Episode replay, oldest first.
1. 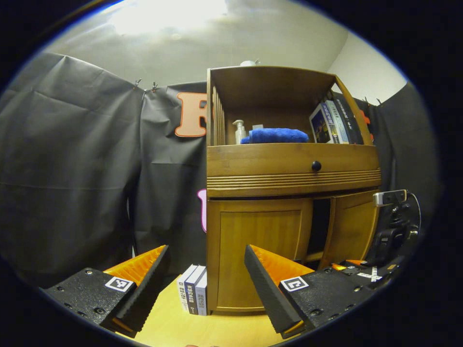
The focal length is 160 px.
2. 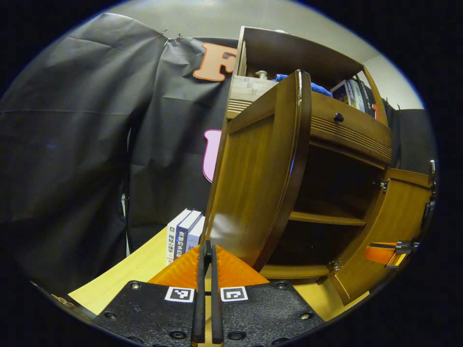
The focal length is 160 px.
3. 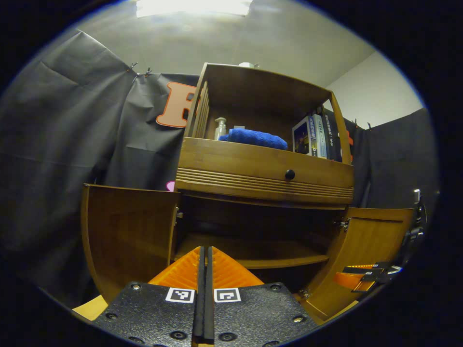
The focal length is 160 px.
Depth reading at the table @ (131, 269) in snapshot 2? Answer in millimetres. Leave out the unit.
352
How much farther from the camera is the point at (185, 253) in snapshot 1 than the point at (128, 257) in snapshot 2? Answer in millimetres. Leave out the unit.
264
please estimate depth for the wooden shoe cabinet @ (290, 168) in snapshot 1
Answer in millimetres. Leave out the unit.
365
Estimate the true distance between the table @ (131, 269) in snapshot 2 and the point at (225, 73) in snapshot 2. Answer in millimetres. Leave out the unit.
1088
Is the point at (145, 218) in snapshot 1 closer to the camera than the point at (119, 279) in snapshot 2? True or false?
False.
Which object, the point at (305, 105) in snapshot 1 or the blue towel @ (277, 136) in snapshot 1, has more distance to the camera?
point at (305, 105) in snapshot 1
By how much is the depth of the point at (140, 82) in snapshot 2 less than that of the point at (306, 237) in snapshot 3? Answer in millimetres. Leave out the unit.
119
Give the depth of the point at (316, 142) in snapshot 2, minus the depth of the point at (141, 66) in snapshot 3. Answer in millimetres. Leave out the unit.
-443
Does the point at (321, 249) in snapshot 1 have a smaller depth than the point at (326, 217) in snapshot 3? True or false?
True.
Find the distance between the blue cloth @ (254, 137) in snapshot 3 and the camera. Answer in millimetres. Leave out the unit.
421
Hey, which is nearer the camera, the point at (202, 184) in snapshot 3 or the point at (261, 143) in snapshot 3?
point at (202, 184) in snapshot 3
